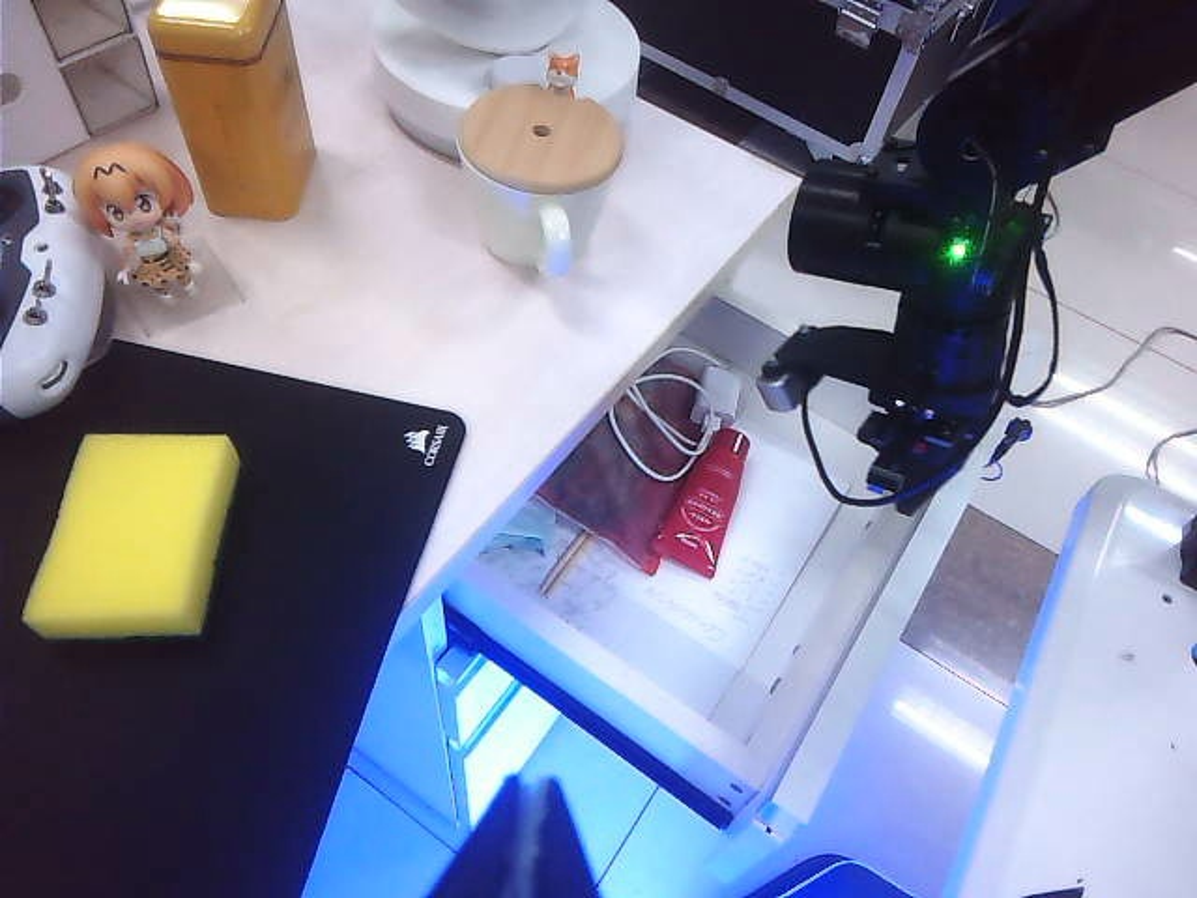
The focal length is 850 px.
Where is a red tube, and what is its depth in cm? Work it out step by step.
Pixel: (702, 506)
Edges: (679, 489), (736, 508)
Span in pixels = √((736 − 679)² + (508 − 489)²) = 60 px
Actual span ≈ 4.7 cm
Distance = focal length × actual span / span in pixels = 850 × 4.7 / 60 = 66.6 cm
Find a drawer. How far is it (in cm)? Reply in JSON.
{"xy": [749, 618], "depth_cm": 63.1}
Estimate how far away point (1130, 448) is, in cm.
155.3
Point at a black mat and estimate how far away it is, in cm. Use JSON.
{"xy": [283, 618], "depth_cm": 41.5}
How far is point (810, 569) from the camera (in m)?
0.660
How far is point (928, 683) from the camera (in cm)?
122.8
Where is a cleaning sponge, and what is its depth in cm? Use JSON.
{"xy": [131, 534], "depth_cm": 39.6}
